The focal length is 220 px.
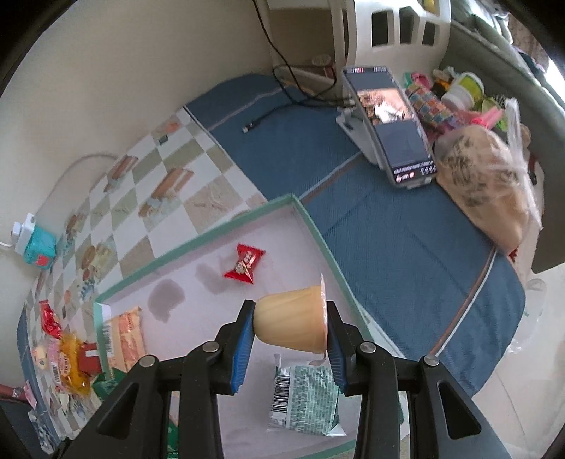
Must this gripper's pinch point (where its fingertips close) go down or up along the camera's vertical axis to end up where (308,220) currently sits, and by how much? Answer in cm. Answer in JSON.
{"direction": "up", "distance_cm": 6.2}

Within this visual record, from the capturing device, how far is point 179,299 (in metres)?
0.209

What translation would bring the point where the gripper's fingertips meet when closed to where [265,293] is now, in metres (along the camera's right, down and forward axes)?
(-0.021, 0.005, 0.070)

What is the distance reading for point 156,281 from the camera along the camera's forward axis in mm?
221

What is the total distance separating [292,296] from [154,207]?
26.4cm

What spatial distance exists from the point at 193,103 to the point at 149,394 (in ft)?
1.659

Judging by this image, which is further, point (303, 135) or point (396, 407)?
point (303, 135)

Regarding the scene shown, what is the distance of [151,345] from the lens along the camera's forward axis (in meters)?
0.194

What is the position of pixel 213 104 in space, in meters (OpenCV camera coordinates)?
(-0.144, -0.286, 0.345)

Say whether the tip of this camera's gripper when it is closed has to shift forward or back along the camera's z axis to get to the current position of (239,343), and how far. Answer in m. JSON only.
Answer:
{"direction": "back", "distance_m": 0.050}

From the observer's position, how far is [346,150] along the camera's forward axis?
25.1 centimetres

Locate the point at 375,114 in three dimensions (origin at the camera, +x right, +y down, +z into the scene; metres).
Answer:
(0.101, -0.152, 0.196)

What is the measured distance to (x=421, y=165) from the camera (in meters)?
0.203

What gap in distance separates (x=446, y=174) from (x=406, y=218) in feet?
0.284

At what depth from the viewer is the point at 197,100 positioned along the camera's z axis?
36.7 centimetres

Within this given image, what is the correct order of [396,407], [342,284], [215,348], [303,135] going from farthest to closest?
[303,135] → [342,284] → [215,348] → [396,407]

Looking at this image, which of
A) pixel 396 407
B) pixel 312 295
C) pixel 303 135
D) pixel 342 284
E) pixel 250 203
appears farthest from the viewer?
pixel 303 135

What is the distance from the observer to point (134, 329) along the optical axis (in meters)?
0.185

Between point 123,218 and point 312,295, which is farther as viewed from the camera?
point 123,218

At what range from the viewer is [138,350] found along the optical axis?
0.176 metres

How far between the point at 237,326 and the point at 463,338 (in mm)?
219

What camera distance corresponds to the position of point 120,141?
331 mm

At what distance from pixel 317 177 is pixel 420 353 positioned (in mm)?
218

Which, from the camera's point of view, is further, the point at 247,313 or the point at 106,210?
the point at 106,210

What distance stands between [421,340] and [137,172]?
479 mm

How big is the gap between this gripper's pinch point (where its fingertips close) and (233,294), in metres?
0.090

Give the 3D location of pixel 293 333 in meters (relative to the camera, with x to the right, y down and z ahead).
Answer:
(0.003, 0.038, 0.092)
